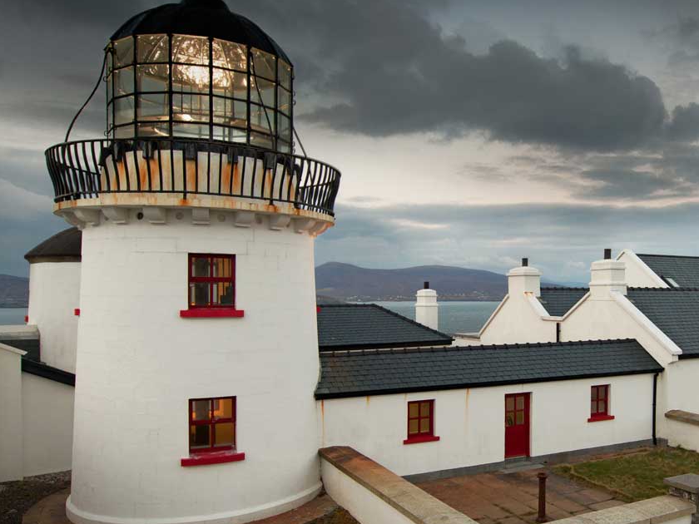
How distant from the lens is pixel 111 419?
1249 centimetres

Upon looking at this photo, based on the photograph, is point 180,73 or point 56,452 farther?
point 56,452

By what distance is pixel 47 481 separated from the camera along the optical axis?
1617cm

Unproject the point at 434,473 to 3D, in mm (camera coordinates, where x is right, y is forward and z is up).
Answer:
(2008, 13677, -4828)

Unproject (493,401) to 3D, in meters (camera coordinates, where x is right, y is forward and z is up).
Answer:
(3.48, 14.09, -3.35)

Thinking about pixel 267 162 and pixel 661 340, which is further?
pixel 661 340

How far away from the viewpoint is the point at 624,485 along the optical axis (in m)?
12.2

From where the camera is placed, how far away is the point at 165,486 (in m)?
12.2

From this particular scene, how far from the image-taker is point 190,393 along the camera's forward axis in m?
12.1

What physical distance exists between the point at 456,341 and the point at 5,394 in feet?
49.6

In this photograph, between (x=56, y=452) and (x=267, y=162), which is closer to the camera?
(x=267, y=162)

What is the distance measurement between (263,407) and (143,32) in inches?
274

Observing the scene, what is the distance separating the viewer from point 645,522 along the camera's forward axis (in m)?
8.17

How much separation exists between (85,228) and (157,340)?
102 inches

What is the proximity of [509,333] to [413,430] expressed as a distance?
11073mm

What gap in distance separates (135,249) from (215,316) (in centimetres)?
175

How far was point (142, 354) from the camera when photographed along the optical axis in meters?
12.2

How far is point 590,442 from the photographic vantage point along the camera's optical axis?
14.9 meters

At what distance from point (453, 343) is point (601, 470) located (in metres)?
11.5

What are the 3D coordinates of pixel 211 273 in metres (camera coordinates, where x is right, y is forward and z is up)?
(-2.27, 12.37, -0.27)

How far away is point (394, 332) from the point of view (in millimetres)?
20587
